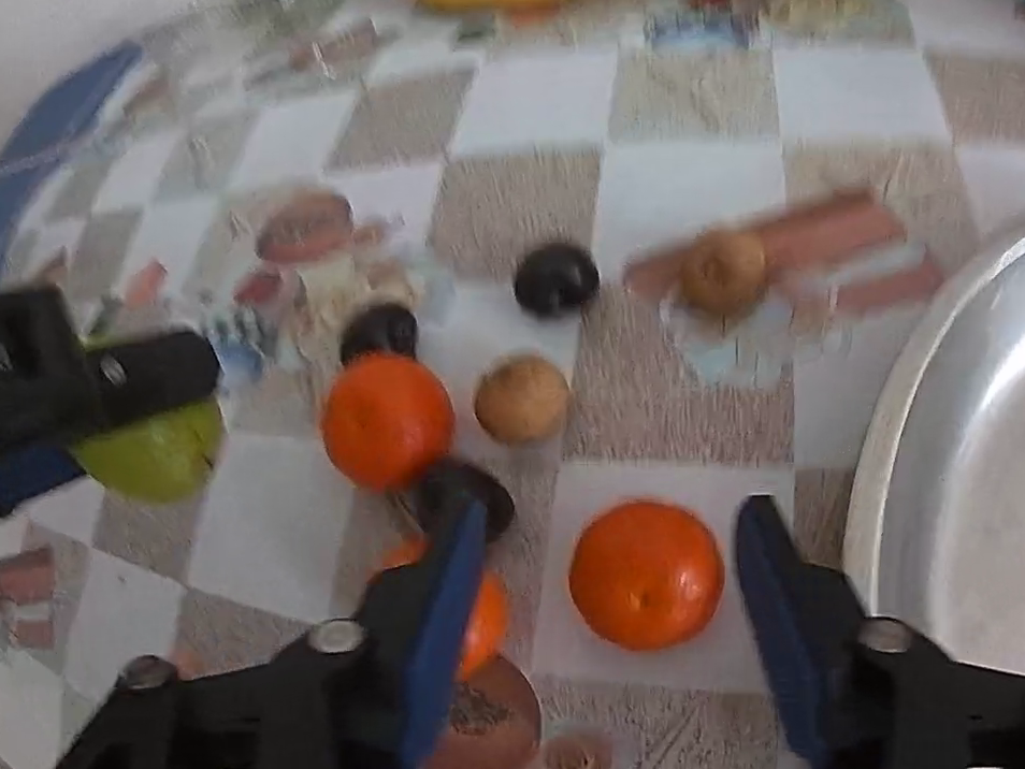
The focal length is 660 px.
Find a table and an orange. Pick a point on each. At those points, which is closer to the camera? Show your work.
Table: at (693, 88), depth ≈ 25.0 cm
Orange: at (647, 575), depth ≈ 13.9 cm
Comparison: 13.9 < 25.0
Closer: orange
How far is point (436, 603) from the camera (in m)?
0.09
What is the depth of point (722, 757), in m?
0.14
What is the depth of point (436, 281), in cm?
23.0
